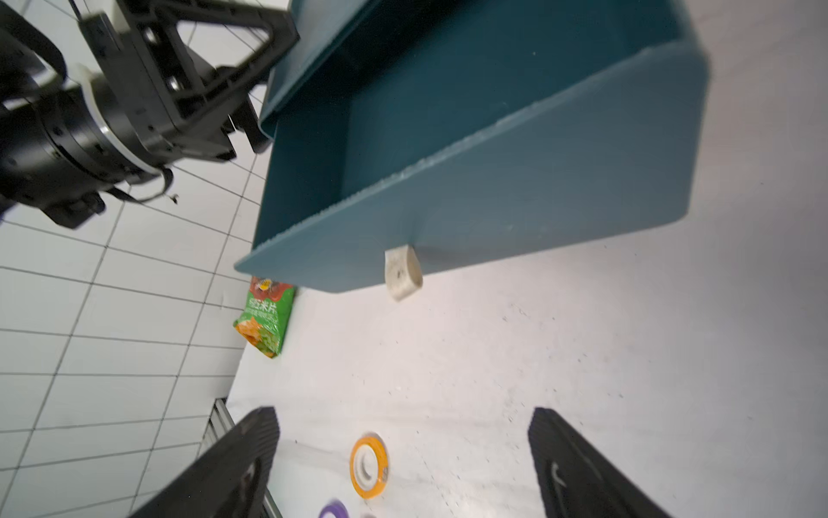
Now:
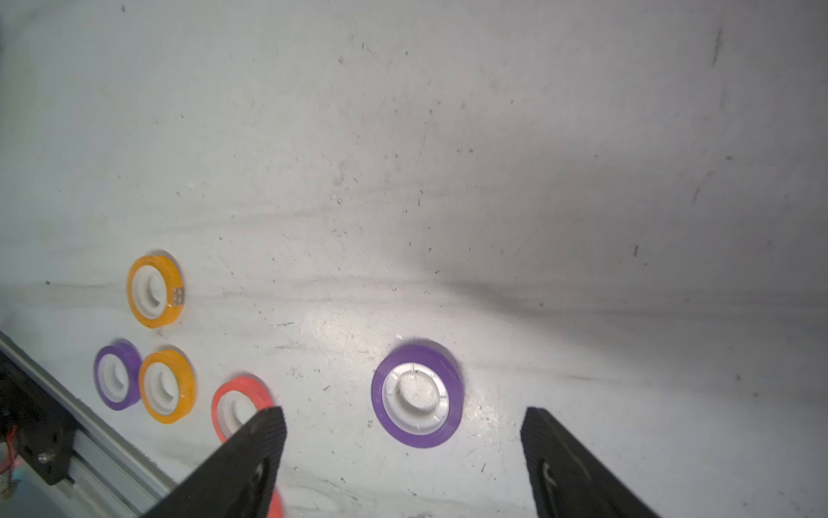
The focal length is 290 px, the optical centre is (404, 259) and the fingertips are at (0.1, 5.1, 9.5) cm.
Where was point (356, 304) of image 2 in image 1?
out of view
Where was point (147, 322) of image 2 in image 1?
[361, 492]
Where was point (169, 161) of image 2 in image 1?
[386, 369]
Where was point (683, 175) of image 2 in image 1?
out of view
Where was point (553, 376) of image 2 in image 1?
out of view
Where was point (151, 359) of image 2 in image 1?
out of view
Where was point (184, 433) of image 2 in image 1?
out of view
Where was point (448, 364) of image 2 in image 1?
out of view
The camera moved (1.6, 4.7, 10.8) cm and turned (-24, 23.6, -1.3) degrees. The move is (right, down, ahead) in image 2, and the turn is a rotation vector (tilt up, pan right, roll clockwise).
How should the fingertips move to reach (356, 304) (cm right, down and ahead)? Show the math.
In image 1: out of view, so can't triangulate
Estimated depth: about 18.5 cm
Right of the camera: about -3.0 cm
Down from the camera: about 2.7 cm
Offset = (right, down, depth) - fingertips = (-3.0, 2.7, 18.5) - (0.1, 5.1, 9.5) = (-3.1, -2.4, 9.0) cm
If I closed now, would that point be between the fingertips? no
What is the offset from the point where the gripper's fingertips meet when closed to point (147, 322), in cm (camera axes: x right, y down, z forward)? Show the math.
In image 1: (361, 492)
Lens distortion: small
Without the rotation = (361, 492) rotated by (24, -23.6, 1.3) degrees = (243, 351)
Parallax in x = 243 - 147 = 96 px
Pixels from centre = 243 - 404 = -161 px
Depth = (focal length * move right - pixels from centre * move ahead) / parallax = (290 * 1.6 - (-161) * 10.8) / 96 = (464 - (-1738.8)) / 96 = 2202.8 / 96 = 22.9 cm
Right of the camera: about -20.3 cm
Down from the camera: about 4.7 cm
Offset = (right, down, depth) - fingertips = (-20.3, 4.7, 22.9) - (0.1, 5.1, 9.5) = (-20.4, -0.4, 13.4) cm
If I closed now, would that point be between the fingertips? no
